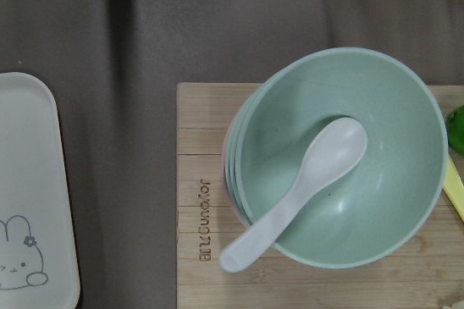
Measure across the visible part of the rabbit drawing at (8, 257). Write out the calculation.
Actual span ≈ 5.9 cm
Edge pixels: (3, 221), (13, 288)
Span in the image = √((13 - 3)² + (288 - 221)²) = 68 px
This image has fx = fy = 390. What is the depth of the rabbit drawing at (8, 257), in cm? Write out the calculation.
Depth = focal length × actual span / span in the image = 390 × 5.9 / 68 = 33.8 cm
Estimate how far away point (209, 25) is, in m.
0.358
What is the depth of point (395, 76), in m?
0.241
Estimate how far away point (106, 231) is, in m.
0.345
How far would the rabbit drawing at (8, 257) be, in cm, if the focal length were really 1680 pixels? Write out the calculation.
Depth = focal length × actual span / span in the image = 1680 × 5.9 / 68 = 145.8 cm
